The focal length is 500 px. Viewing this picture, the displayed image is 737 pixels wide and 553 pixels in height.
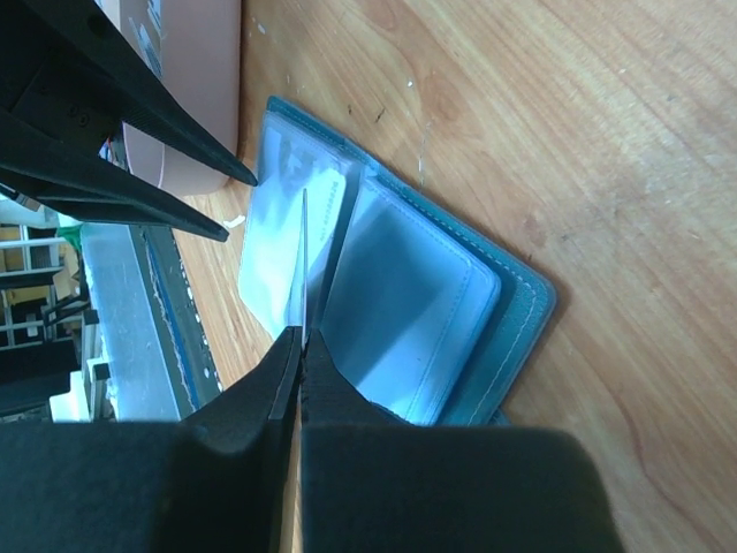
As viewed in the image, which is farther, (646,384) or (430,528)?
(646,384)

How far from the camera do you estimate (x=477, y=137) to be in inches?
5.52

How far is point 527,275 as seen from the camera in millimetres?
126

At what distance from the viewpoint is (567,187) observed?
0.121 m

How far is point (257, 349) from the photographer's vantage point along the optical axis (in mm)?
281

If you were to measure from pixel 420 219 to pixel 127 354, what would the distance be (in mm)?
608

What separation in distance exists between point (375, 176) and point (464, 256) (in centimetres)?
4.9

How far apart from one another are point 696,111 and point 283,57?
0.561ft

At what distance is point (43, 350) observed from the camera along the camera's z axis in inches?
174.29

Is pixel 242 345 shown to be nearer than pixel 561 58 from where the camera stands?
No

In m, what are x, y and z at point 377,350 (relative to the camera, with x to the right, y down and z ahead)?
(0.002, 0.025, 0.171)

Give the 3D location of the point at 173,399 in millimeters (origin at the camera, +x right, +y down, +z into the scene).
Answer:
(-184, 116, 452)

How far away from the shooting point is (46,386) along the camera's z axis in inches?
148.74

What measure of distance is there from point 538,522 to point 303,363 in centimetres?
8.5

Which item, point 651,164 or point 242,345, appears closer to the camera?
point 651,164

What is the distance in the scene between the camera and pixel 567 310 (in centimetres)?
12.5

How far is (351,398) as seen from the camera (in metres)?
0.091
